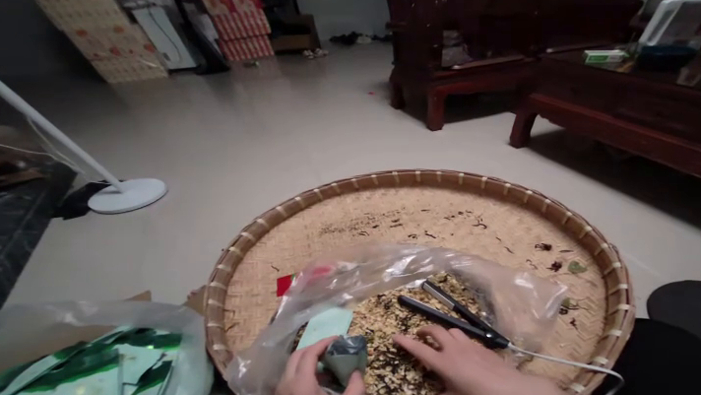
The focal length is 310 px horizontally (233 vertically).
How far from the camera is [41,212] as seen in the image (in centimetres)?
175.0

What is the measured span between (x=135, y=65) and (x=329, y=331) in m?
4.971

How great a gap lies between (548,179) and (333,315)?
1644 millimetres

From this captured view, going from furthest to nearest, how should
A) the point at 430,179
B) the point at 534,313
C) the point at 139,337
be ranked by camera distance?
the point at 430,179, the point at 139,337, the point at 534,313

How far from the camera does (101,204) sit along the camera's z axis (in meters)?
1.775

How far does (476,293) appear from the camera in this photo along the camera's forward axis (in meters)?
0.419

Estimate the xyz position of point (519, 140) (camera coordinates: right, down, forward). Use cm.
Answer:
(95.4, -41.7, 172.5)

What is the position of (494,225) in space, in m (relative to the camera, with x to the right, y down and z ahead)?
(0.305, 0.076, 0.612)

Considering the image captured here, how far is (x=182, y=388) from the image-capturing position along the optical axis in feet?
0.957

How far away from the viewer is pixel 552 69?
1.484 m

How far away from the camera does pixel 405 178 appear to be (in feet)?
2.508

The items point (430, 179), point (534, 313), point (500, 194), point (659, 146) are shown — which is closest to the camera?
point (534, 313)

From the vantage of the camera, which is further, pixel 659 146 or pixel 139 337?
pixel 659 146

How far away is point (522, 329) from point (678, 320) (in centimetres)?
87.5

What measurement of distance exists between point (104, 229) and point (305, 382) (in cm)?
176.7

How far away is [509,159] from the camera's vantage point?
1771 millimetres

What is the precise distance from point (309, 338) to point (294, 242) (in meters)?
0.330

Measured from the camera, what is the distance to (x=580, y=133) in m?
1.530

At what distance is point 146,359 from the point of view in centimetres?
40.5

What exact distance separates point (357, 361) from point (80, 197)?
213.4cm

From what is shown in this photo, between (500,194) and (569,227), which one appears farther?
(500,194)

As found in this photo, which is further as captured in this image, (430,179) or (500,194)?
(430,179)

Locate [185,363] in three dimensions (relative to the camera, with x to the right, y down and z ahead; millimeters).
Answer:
(-183, 243, 326)
